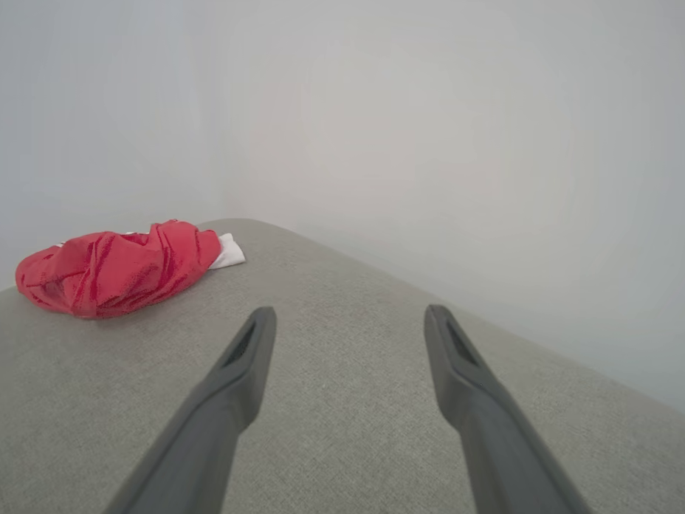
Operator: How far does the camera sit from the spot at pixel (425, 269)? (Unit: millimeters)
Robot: 571 millimeters
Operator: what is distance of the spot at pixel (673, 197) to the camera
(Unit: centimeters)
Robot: 34.6 centimeters
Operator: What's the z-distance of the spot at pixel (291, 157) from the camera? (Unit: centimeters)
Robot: 67.8 centimeters
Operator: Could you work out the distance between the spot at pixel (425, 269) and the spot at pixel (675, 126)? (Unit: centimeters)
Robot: 33.4 centimeters
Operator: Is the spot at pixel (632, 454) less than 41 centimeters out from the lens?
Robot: yes
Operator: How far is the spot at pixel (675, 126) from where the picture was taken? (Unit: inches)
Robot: 12.8 inches
